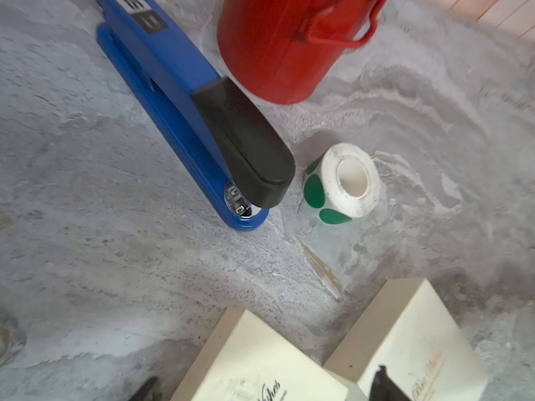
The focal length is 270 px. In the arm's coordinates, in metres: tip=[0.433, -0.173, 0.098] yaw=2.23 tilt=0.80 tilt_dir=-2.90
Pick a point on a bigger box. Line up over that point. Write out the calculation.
Bigger box: pixel (406, 336)
Where the gripper would land: (232, 361)
Offset right in the image ≈ 0.119 m
Offset up in the image ≈ 0.007 m
Image right, in the arm's axes = (cos(yaw), sin(yaw)) = (cos(2.23), sin(2.23)) = (-0.612, 0.790)
Image up, in the arm's axes = (-sin(yaw), cos(yaw)) = (-0.790, -0.612)
Move = offset right * image right + offset up * image up = 0.119 * (-0.612, 0.790) + 0.007 * (-0.790, -0.612) = (-0.078, 0.090) m
New position = tip + move = (0.433, -0.173) + (-0.078, 0.090) = (0.355, -0.083) m
Distance to move = sqrt((-0.078)^2 + 0.090^2) = 0.119 m
Lined up to begin with (within 0.02 m)? 0.119 >= 0.02, so no
